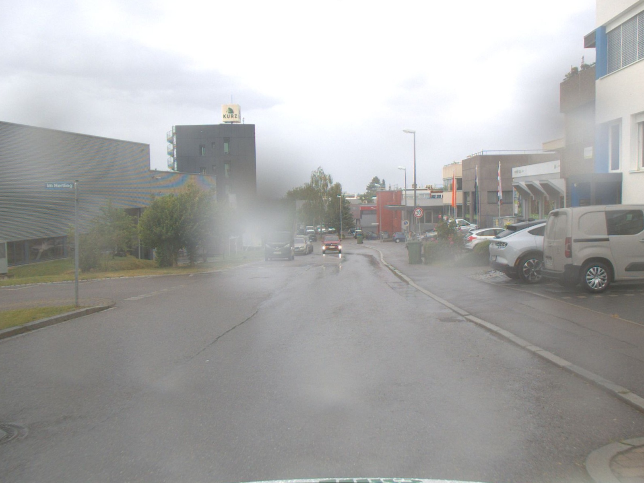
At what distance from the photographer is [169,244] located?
30.7m

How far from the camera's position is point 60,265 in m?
39.5

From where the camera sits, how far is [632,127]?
20.3 meters

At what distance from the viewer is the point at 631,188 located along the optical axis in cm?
2043

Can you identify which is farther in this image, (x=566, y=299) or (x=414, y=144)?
(x=414, y=144)

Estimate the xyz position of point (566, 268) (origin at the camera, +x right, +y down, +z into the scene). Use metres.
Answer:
(5.27, 0.56, 13.92)

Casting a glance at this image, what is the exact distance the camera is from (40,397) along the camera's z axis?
244 inches

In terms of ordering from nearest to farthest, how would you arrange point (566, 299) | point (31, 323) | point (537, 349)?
point (537, 349) → point (31, 323) → point (566, 299)

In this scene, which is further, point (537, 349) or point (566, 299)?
point (566, 299)

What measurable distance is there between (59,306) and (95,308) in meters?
1.98

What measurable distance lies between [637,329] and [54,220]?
134ft

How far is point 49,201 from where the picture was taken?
42649 mm

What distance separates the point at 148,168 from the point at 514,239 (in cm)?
4437

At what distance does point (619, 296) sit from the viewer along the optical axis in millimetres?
12698

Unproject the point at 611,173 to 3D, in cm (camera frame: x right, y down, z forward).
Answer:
(941, -211, 2089)

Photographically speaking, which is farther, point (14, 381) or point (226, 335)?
point (226, 335)

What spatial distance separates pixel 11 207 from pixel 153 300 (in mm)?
27591

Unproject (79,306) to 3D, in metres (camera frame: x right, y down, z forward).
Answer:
(-5.03, 1.29, 13.66)

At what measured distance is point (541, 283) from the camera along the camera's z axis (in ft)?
52.8

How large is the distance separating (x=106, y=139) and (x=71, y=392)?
151ft

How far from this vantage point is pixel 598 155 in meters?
23.0

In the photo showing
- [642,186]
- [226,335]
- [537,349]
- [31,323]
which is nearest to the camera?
[537,349]

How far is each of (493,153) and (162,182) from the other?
32.9 meters
